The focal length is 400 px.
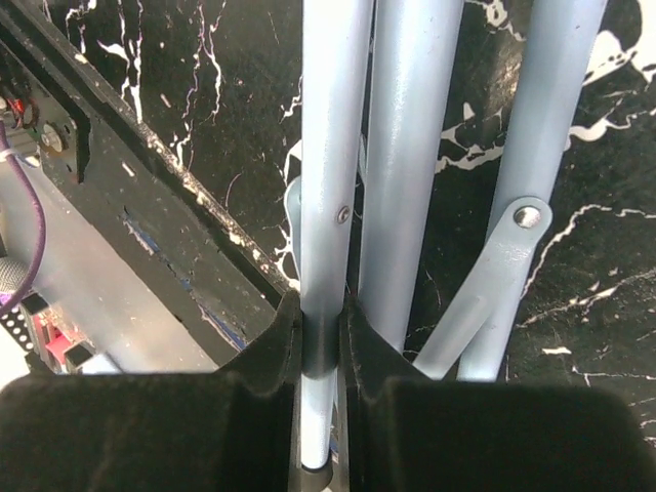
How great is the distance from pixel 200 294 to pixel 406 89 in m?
0.232

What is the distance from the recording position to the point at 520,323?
0.466 feet

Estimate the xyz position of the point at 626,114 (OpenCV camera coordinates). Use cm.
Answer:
(7.2, -3.3, 9.6)

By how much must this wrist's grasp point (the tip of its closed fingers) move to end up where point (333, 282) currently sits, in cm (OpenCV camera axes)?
(0.3, -1.1, -3.7)

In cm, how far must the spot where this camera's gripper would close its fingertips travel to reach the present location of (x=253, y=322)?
12.5

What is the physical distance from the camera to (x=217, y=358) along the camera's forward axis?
1.044 ft

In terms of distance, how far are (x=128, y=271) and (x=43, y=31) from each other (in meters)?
0.180

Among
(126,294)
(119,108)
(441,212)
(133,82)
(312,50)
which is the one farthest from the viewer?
(126,294)

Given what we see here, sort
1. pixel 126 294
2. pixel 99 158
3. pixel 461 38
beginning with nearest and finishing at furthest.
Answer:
pixel 461 38 → pixel 99 158 → pixel 126 294

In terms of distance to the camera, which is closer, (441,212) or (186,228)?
(441,212)

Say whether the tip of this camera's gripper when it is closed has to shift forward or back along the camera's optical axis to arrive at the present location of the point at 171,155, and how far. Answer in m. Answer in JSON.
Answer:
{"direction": "forward", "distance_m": 0.070}

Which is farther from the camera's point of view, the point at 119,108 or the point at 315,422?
the point at 119,108

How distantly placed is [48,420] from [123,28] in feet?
0.689

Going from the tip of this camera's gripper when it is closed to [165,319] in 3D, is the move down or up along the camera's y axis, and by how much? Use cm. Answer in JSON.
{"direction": "down", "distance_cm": 4.0}

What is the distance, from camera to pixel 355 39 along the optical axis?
7.7 cm

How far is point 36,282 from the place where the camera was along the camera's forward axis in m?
0.598

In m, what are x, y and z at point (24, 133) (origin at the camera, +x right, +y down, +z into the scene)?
(-0.255, -0.097, 0.333)

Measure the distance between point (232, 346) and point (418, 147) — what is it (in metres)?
0.234

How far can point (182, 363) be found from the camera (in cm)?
37.7

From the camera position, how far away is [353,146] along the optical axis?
0.290 feet

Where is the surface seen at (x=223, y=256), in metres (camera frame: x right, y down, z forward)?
(-0.064, 0.004, 0.245)

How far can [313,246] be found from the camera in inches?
4.09

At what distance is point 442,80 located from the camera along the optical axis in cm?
8.9

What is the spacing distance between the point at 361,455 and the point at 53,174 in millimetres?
370

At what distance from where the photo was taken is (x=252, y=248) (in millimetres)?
229

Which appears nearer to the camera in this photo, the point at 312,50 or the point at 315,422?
the point at 312,50

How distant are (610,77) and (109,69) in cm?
22.5
